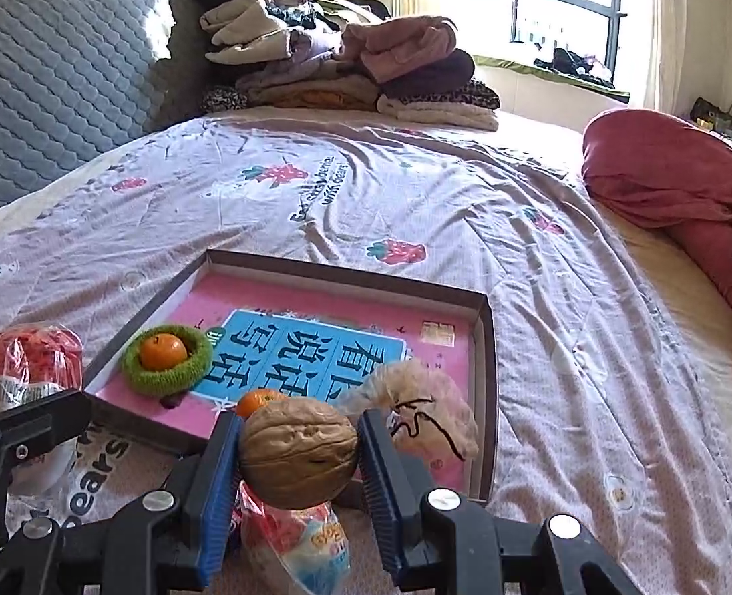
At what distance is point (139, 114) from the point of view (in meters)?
0.96

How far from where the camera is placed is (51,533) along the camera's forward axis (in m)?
0.05

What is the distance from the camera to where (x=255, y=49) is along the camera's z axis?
3.623 ft

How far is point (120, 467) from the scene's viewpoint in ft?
0.74

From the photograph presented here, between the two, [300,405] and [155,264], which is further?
[155,264]

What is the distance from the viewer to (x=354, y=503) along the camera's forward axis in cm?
22.7

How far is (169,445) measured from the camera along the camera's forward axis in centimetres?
23.9

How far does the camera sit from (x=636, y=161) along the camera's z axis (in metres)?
0.66

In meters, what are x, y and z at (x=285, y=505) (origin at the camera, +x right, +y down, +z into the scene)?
(-0.020, 0.054, 0.096)

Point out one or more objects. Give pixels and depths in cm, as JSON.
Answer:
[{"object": "small wrapped snack", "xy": [297, 544], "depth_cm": 16.6}, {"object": "walnut", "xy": [297, 451], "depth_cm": 9.6}]

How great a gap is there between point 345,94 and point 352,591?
4.268 ft

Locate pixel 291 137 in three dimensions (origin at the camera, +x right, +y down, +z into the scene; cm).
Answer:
(-15.4, -35.3, 84.6)

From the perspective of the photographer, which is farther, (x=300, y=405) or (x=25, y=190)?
(x=25, y=190)

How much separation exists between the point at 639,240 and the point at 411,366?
617 millimetres

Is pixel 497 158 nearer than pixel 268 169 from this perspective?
No

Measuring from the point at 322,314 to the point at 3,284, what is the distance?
40.7 cm

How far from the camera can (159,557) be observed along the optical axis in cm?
5.5

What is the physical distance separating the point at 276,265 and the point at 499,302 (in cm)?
24.3
